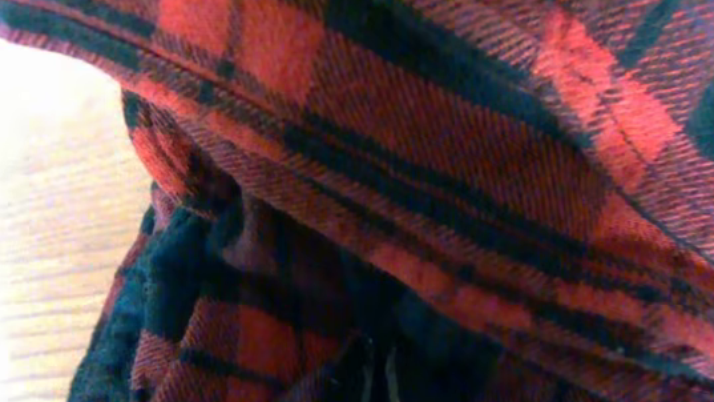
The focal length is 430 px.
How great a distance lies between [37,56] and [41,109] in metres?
0.028

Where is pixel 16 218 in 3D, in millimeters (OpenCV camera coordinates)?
(-181, 10, 233)

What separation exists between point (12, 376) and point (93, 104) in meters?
0.150

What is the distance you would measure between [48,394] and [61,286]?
5.8 centimetres

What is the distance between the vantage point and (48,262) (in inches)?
9.11

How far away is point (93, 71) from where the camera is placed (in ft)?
0.752

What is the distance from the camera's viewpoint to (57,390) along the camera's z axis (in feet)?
0.756

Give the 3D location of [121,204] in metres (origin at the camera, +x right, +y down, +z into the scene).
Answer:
(-0.122, 0.002, 0.227)

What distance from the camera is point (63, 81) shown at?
9.10 inches

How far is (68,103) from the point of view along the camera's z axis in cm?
23.1

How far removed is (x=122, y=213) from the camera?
0.745 ft

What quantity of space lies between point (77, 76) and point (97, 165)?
0.158 feet

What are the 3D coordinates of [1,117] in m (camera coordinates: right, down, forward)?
(-0.189, -0.044, 0.234)

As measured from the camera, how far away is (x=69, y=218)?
0.755ft

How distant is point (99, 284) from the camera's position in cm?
22.8

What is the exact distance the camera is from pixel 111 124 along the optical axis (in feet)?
0.749

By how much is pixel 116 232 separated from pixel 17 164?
6.6cm
